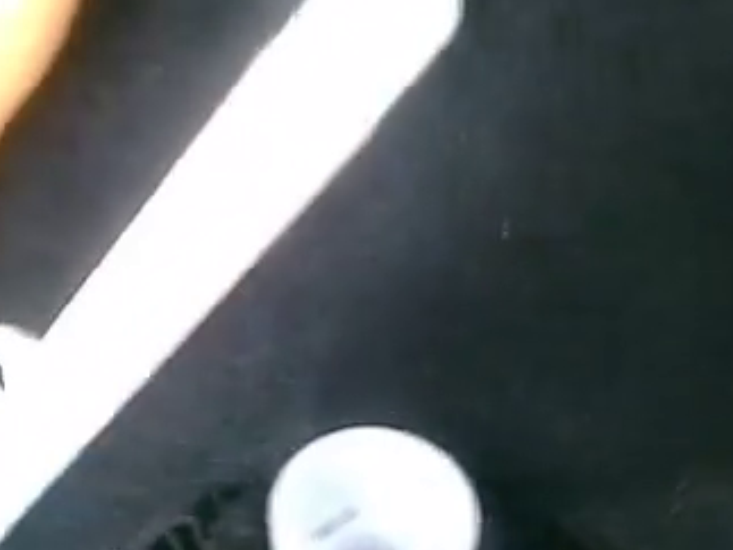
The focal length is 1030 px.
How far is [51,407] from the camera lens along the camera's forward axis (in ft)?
0.411

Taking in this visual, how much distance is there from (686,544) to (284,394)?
5.7 centimetres

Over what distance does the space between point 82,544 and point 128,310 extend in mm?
51

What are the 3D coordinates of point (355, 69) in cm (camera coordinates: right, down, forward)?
(-0.1, -2.0, 10.1)

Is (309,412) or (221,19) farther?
(309,412)

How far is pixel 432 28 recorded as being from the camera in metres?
0.099

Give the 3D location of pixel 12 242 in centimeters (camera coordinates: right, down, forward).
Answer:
(-4.1, -0.4, 12.2)

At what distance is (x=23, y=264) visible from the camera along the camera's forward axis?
124 mm

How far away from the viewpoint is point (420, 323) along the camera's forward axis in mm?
121

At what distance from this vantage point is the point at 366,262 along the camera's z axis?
0.385 feet

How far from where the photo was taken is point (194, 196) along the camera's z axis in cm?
11.1

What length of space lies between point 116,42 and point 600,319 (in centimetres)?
6.0

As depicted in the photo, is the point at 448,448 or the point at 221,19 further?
the point at 448,448

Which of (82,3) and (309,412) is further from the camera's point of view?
(309,412)

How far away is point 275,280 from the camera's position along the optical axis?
120 millimetres

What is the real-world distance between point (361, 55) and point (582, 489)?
65 mm

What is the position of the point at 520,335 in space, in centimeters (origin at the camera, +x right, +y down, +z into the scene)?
(1.8, 0.7, 12.0)

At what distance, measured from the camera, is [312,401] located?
0.426 feet

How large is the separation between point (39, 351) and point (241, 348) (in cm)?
2.4

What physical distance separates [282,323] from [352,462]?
0.065 ft

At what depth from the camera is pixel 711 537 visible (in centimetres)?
13.3
